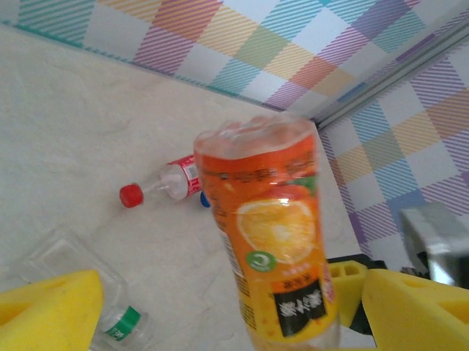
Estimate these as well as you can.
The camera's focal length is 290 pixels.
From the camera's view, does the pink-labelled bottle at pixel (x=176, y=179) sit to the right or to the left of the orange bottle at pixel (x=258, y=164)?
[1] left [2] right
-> 1
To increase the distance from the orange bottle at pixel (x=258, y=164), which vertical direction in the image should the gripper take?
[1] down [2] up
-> 1
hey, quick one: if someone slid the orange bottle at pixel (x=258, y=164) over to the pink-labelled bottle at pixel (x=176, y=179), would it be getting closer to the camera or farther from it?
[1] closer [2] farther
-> 2
